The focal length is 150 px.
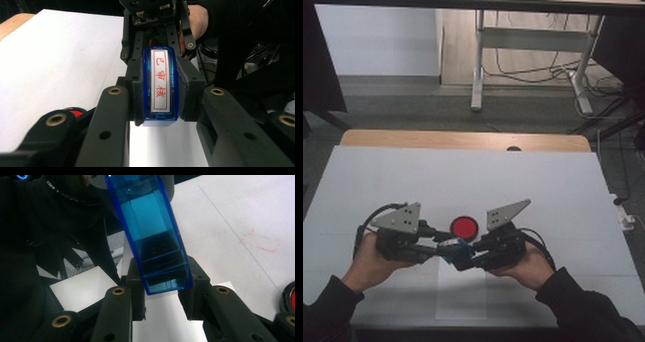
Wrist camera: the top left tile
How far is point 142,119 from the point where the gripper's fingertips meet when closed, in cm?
3.1

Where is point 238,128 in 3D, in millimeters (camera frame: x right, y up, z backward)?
(35, -17, -57)

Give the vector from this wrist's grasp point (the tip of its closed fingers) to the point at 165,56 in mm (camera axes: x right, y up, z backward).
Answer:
(8, 15, -3)

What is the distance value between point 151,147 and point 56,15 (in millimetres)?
509

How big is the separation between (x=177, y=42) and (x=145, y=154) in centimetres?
16.0

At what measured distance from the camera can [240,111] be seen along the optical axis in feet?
0.22

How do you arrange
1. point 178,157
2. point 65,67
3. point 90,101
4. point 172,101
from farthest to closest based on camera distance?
point 65,67 > point 90,101 > point 178,157 > point 172,101

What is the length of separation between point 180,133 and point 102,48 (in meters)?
0.27

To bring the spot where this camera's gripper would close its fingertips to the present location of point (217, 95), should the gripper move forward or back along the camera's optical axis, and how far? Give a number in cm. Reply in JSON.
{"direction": "back", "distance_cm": 2.9}

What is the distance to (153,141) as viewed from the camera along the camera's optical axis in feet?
0.75

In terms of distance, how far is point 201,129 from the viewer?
8.2 centimetres

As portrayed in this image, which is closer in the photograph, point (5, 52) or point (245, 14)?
point (245, 14)

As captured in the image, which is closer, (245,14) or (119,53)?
(245,14)

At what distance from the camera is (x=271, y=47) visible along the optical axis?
700 mm

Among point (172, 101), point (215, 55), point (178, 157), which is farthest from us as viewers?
point (215, 55)

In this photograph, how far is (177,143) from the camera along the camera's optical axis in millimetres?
229

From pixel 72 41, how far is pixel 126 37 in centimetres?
28.9

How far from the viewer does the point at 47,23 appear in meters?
0.45

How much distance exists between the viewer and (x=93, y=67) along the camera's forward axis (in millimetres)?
333

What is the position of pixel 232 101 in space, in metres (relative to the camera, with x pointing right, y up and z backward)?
(0.042, -0.009, -0.074)

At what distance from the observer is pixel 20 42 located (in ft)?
1.25

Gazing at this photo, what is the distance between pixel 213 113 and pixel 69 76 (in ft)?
1.02

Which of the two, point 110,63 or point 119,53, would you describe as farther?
point 119,53

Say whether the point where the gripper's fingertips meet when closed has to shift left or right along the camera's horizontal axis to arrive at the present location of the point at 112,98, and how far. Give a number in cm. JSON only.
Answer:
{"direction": "left", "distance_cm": 2.2}

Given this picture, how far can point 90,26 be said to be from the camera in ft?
1.47

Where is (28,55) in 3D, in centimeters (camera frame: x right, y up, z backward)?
(-27.7, 6.6, -34.9)

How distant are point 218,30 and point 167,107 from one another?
0.24 m
